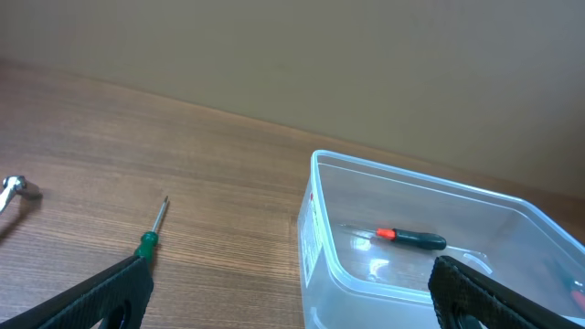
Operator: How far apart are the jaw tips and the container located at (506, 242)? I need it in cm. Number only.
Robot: 42.8
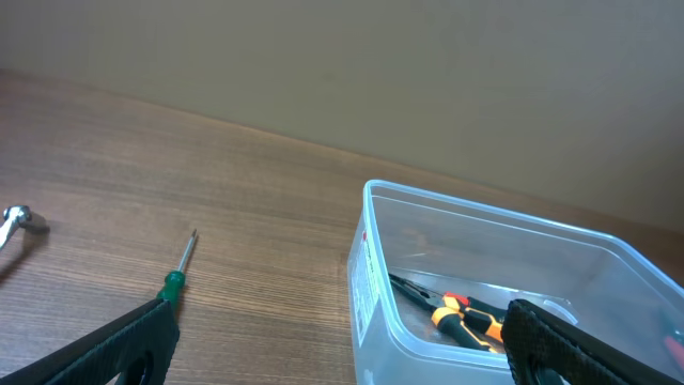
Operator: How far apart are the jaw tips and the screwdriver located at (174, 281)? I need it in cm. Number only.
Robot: 22.7
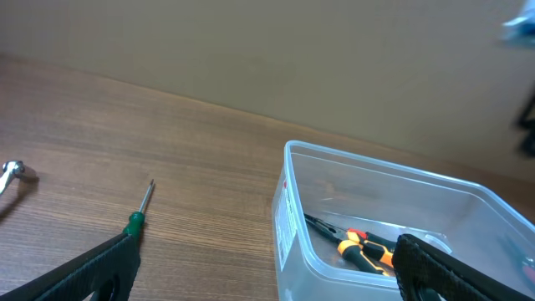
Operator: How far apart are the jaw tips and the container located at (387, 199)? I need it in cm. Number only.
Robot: 34.1
